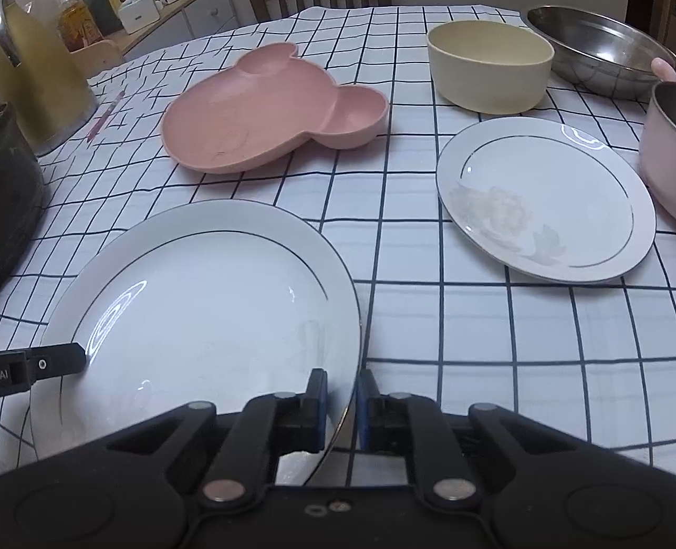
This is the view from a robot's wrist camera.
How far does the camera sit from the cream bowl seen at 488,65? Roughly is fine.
25cm.
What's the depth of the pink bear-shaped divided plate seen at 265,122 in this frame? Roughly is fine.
34cm.
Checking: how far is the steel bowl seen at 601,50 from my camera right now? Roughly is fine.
Depth: 33cm.
